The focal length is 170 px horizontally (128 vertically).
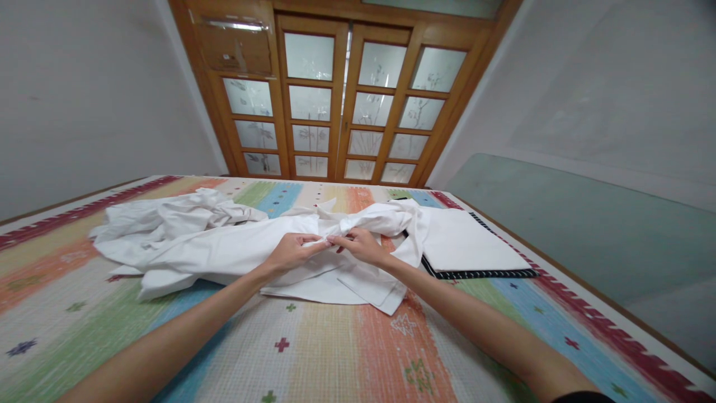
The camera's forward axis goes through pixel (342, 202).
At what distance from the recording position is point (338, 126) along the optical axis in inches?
73.80

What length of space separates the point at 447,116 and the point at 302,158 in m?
1.700

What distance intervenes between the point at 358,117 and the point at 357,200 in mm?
1649

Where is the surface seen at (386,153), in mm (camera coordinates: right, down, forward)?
(534, -798, 2128)

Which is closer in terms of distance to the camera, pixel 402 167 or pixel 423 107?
pixel 423 107

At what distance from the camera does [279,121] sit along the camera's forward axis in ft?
5.947

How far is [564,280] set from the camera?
0.436 metres

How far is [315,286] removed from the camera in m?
0.344

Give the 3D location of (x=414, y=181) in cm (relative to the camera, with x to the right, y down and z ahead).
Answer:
(98.3, -37.5, 238.1)

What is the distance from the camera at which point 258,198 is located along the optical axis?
2.195 ft

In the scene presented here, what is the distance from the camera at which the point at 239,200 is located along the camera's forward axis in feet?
2.097

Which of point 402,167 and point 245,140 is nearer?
point 245,140

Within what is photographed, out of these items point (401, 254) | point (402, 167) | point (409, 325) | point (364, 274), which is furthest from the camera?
point (402, 167)

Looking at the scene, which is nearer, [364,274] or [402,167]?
[364,274]

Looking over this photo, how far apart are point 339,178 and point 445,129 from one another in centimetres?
142.1

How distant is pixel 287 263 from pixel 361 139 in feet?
6.795

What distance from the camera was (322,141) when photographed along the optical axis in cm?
202.5

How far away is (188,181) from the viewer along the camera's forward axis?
761mm

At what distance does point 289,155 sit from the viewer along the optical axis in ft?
6.960

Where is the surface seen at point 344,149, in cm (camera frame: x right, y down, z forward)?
(2.2, -83.8, 205.8)

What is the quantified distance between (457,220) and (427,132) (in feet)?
6.109

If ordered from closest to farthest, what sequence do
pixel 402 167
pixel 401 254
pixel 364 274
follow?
pixel 364 274 < pixel 401 254 < pixel 402 167

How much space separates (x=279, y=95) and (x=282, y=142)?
0.561 metres
